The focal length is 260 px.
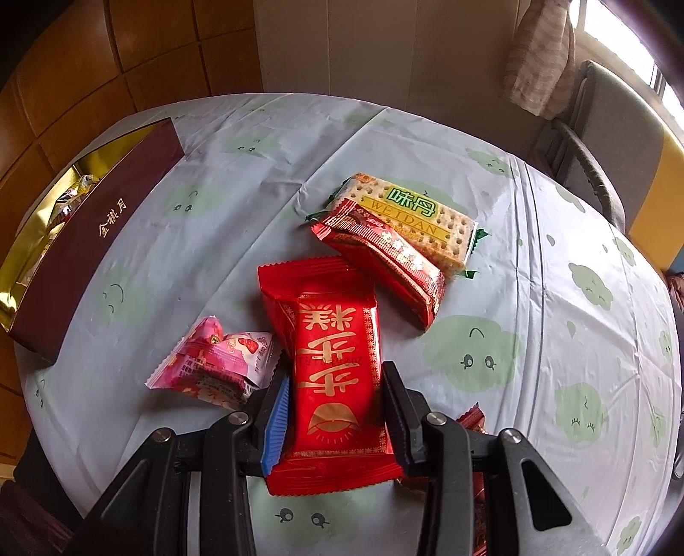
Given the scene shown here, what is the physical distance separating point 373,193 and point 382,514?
0.18 meters

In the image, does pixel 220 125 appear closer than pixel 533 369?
No

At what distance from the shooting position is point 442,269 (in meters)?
0.14

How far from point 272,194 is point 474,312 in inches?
6.45

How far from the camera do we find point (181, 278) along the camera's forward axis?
150mm

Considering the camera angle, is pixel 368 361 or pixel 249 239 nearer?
pixel 368 361

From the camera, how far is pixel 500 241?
6.68 inches

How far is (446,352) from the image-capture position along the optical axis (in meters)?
0.13

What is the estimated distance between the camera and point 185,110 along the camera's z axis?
0.35m

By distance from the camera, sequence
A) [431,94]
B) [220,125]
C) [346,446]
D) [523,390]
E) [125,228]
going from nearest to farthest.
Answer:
[346,446] → [523,390] → [125,228] → [220,125] → [431,94]

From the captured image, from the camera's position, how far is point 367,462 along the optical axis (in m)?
0.09

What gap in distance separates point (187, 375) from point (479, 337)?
0.489 ft

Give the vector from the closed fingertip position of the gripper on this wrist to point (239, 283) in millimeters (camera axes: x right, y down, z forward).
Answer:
(-57, -45, 18)

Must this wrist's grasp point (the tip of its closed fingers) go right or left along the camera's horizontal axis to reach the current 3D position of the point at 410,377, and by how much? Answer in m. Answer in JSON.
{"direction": "right", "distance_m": 0.036}

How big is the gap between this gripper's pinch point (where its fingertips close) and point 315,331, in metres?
0.03

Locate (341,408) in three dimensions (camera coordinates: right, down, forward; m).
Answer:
(0.002, 0.043, 0.097)

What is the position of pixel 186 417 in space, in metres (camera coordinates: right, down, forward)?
(-0.075, 0.060, 0.108)

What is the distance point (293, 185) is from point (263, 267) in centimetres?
9.8

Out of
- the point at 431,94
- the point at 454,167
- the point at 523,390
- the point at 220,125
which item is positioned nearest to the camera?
the point at 523,390

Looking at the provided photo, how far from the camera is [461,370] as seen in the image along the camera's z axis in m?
0.12

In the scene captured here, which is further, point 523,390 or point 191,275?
point 191,275

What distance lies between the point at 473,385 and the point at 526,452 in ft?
0.23

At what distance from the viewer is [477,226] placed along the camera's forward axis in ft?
0.49

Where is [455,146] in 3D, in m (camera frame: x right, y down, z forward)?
(0.133, -0.169, 0.236)

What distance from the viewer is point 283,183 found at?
0.19 meters

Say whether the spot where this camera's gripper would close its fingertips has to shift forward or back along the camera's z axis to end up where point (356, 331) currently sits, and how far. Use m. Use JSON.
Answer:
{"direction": "back", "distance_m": 0.018}

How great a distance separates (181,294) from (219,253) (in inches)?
1.43
